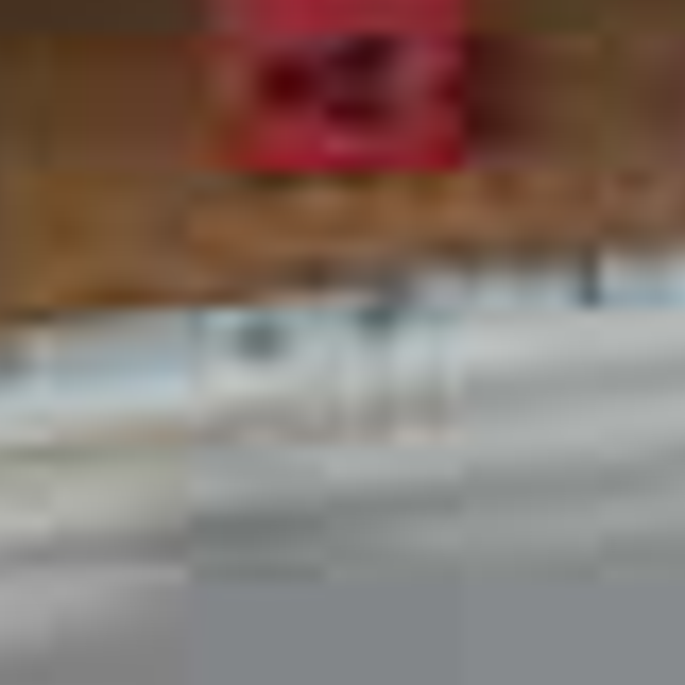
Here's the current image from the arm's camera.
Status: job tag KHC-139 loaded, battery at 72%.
Length of the straight line joining the spot located at (368, 453) and the spot at pixel (8, 333)? -> 0.052 metres
please estimate depth for the small reddish-pink cube located at (333, 25) -> 0.258 metres
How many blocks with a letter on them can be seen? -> Just one
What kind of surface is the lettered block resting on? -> A brown, speckled surface
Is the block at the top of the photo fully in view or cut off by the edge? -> It is cut off by the top edge of the photo.
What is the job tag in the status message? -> KHC-139
Say how far the spot at pixel (94, 111) is from the small reddish-pink cube located at (333, 25). -> 0.052 metres
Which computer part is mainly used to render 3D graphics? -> The graphics card (GPU)
Measure how far the spot at pixel (111, 299) and the spot at pixel (470, 282) are from each other. -> 0.053 metres
